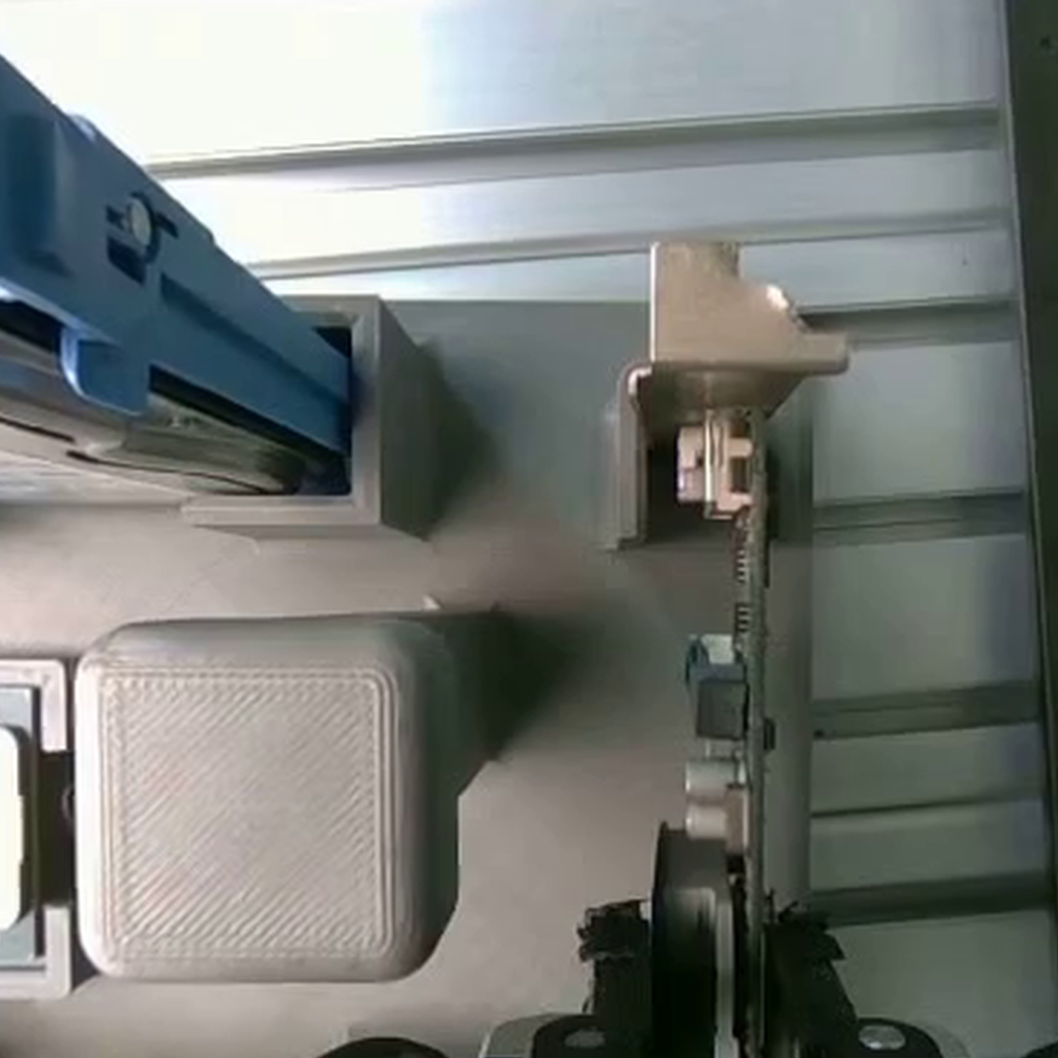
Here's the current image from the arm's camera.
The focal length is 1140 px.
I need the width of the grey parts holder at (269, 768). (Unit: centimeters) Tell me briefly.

Width-wise, the grey parts holder at (269, 768) comes in at 2.9 centimeters.

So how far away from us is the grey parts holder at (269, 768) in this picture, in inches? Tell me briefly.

Along the camera's viewing axis, the grey parts holder at (269, 768) is 3.5 inches out.

